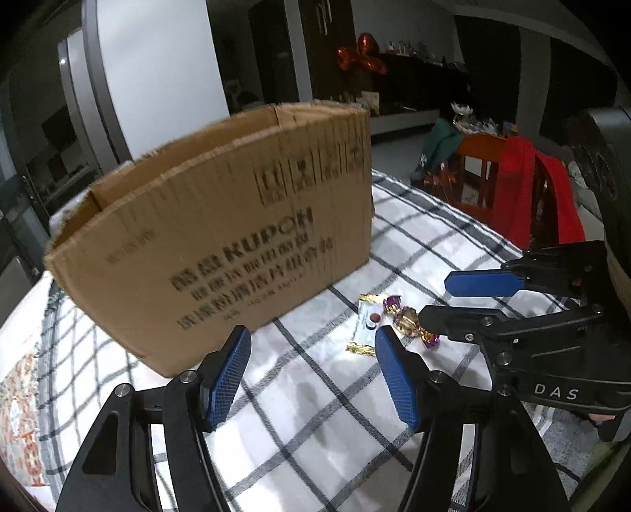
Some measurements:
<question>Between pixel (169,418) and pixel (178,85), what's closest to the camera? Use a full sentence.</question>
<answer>Comparing how far pixel (169,418) and pixel (178,85) are from the camera, the nearer is pixel (169,418).</answer>
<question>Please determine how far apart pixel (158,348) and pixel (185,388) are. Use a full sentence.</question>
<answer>The distance of pixel (158,348) from pixel (185,388) is about 4.3 inches.</answer>
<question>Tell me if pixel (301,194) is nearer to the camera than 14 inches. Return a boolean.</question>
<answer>True</answer>
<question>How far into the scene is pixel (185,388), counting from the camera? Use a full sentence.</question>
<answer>The image puts pixel (185,388) at a depth of 2.7 inches.</answer>
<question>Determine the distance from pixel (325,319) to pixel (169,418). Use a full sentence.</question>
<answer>distance from pixel (325,319) to pixel (169,418) is roughly 6.5 inches</answer>
